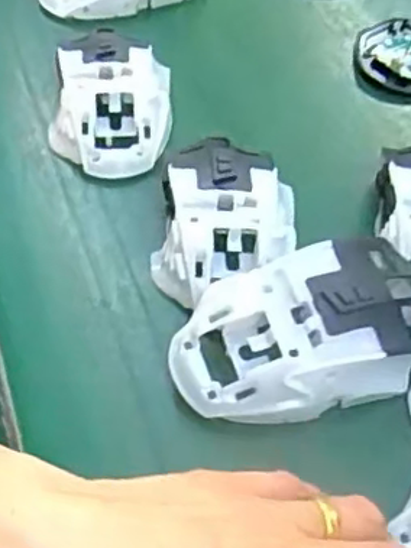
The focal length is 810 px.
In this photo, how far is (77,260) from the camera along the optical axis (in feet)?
1.302

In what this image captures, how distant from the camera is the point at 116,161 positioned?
1.395 feet

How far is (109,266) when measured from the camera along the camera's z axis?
39.3 cm

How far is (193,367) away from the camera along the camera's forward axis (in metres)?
0.336

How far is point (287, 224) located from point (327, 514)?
156 millimetres

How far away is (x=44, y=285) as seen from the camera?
0.393 m

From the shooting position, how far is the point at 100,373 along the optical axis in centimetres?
36.8

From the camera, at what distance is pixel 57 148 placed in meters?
0.440

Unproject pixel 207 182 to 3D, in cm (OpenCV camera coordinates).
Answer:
(0.0, -4.3, 38.0)

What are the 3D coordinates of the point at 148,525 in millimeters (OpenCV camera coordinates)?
(-16, 72, 228)

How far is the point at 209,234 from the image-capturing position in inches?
14.50

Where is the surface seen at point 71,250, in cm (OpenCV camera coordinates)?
(-6.8, -1.2, 40.2)

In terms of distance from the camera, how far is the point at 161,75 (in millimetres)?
454

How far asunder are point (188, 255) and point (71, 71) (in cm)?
14.0

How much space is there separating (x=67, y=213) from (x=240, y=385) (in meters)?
0.147
